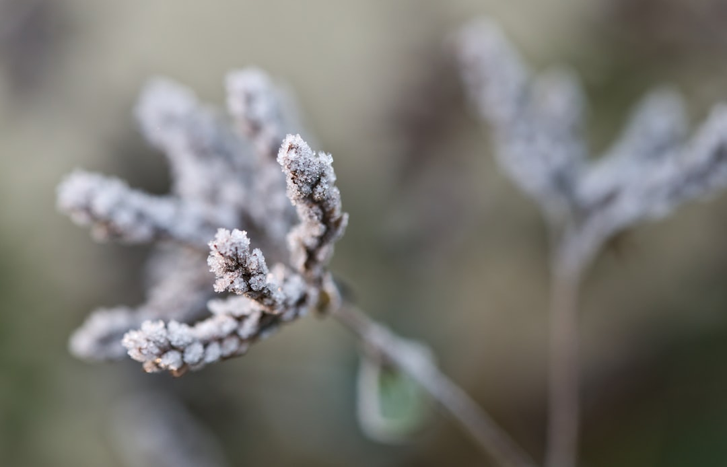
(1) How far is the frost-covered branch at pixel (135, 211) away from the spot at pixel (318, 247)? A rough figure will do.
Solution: approximately 1 inch
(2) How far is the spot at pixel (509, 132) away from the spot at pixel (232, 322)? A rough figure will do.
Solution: approximately 2 inches
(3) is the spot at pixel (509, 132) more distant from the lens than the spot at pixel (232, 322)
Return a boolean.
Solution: true
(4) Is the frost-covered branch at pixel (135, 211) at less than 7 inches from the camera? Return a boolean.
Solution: true
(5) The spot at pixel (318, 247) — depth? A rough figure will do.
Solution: approximately 4 inches
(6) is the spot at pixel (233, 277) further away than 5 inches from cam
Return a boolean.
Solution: false
